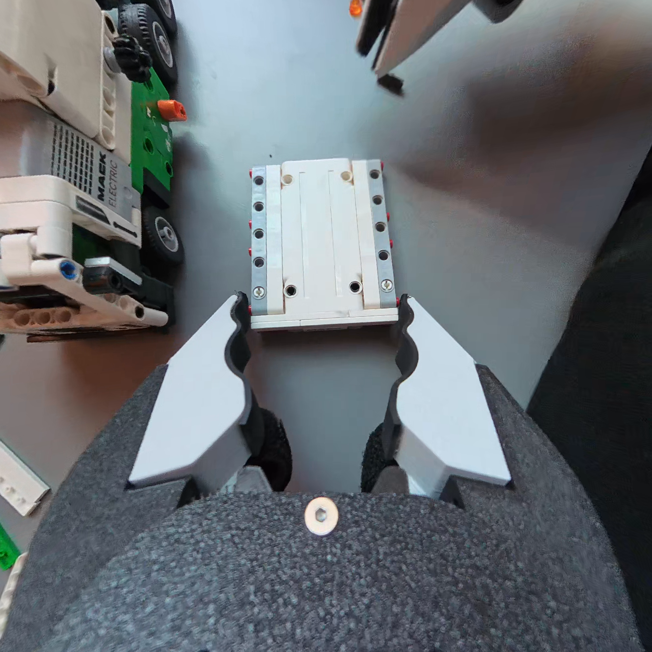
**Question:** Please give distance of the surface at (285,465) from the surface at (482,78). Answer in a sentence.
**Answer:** The 3D distance between the surface at (285,465) and the surface at (482,78) comes to 9.9 inches.

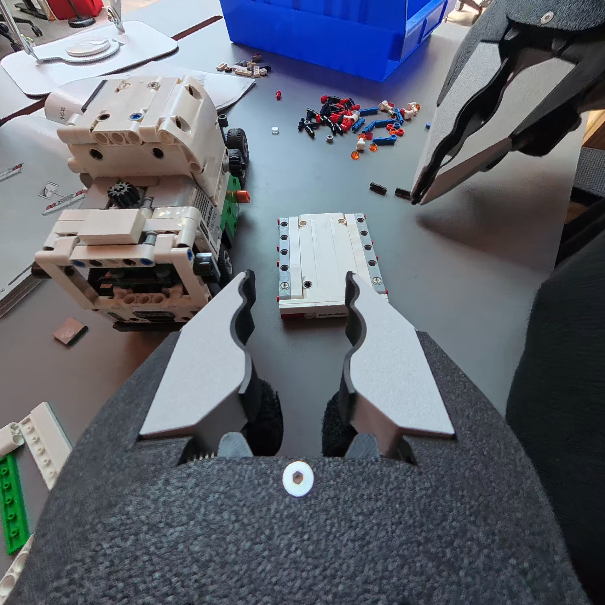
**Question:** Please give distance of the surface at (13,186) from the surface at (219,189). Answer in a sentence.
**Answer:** The 3D distance between the surface at (13,186) and the surface at (219,189) comes to 9.3 inches.

